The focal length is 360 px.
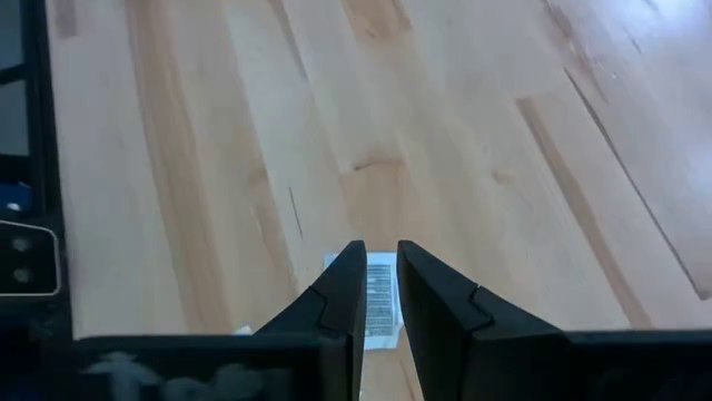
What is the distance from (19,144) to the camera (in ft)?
0.851

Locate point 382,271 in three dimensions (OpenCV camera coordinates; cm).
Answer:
(1.7, 4.3, 22.0)

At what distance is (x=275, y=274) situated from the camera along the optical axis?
0.225 metres

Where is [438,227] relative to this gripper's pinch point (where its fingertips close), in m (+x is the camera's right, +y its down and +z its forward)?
(0.042, -0.001, 0.119)

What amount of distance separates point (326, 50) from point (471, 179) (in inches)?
5.55

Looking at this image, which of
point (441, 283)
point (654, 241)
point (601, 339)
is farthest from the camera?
point (654, 241)

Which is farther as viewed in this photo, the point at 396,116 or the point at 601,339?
the point at 396,116

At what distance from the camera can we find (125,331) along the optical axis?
22.0 cm

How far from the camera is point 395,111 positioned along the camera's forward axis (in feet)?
0.827

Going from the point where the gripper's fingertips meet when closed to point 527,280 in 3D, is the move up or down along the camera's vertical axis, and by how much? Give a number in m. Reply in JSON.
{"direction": "down", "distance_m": 0.029}

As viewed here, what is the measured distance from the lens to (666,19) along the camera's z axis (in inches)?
10.28

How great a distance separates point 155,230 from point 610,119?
0.311 m

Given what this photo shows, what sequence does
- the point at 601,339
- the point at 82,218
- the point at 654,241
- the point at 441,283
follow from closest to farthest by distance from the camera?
the point at 601,339, the point at 441,283, the point at 654,241, the point at 82,218

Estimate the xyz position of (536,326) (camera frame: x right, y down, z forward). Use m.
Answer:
(0.030, 0.021, 0.060)

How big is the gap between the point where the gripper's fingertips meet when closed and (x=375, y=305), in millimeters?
114

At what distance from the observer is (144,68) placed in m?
0.274

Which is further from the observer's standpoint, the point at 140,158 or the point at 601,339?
the point at 140,158

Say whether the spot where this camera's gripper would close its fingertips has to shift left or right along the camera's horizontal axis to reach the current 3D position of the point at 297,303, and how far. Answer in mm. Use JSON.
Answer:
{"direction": "left", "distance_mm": 21}

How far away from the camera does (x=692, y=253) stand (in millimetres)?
214

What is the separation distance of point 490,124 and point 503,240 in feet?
0.259

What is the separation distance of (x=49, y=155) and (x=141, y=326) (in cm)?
14.4

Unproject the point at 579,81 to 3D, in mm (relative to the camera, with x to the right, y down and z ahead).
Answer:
(156, -82, 251)

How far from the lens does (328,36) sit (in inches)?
10.76

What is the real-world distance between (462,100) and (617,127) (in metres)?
0.103

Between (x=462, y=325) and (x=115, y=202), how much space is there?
25.7cm

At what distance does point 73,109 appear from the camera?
0.266 metres
